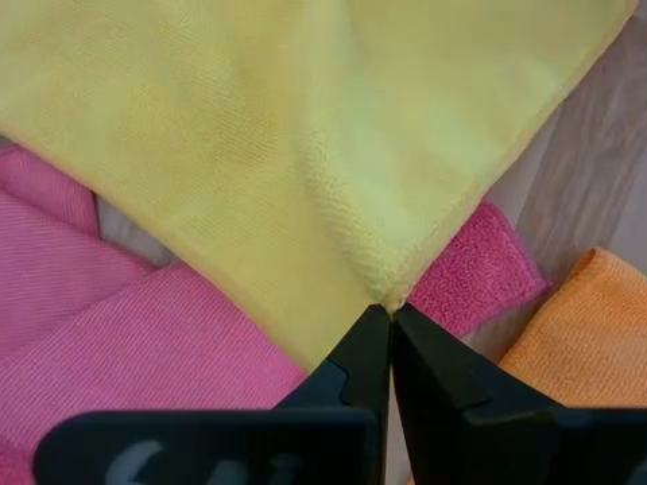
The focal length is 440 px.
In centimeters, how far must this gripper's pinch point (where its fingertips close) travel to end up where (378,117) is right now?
11.0

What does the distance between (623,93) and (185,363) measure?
251 millimetres

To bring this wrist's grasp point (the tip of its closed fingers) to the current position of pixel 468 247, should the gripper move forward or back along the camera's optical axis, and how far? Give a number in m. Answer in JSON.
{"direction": "forward", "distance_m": 0.098}

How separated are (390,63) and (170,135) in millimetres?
111

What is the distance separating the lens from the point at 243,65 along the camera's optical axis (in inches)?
8.42

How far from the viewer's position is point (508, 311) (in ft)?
0.689

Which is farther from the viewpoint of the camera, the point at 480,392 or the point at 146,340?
the point at 146,340

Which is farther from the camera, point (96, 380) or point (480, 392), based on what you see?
point (96, 380)

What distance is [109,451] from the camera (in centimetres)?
3.7

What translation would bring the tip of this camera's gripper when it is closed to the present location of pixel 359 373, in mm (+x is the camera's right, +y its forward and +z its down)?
(-10, -40, 0)

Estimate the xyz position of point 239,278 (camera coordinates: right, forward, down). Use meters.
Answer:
(-0.037, 0.195, 0.016)

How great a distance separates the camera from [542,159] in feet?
0.704

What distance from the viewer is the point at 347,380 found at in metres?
0.066

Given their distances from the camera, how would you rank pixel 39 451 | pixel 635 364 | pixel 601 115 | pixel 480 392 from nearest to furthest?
pixel 39 451
pixel 480 392
pixel 635 364
pixel 601 115

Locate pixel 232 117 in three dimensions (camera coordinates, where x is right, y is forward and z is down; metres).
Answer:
(-0.043, 0.211, -0.059)

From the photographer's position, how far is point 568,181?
21.3 centimetres

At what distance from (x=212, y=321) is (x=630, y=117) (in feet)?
0.750

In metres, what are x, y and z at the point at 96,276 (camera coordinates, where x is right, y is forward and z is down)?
(-0.115, 0.226, 0.018)

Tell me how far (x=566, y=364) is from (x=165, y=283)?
188 mm

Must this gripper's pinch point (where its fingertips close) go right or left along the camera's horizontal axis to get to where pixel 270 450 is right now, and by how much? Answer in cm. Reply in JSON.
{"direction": "left", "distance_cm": 2.0}

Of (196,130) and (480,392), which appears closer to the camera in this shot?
(480,392)

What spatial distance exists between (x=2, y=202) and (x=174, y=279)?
104 millimetres

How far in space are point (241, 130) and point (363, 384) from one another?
169mm

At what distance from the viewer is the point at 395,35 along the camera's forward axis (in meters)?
0.210

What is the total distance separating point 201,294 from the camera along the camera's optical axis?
205mm

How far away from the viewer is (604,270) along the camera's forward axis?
0.637 ft

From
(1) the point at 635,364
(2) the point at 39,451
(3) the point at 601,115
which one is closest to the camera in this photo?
(2) the point at 39,451
